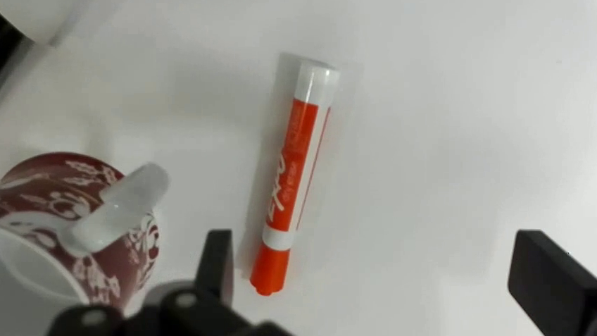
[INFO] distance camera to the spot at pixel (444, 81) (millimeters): 252
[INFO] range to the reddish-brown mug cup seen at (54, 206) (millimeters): 203
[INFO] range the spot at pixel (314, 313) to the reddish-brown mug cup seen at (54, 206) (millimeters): 152
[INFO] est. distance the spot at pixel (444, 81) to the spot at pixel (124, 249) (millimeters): 168
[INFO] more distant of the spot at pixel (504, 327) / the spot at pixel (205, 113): spot at pixel (504, 327)
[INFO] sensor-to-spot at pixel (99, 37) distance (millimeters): 241
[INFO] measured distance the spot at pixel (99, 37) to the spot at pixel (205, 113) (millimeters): 60
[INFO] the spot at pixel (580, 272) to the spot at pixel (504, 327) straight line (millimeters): 179
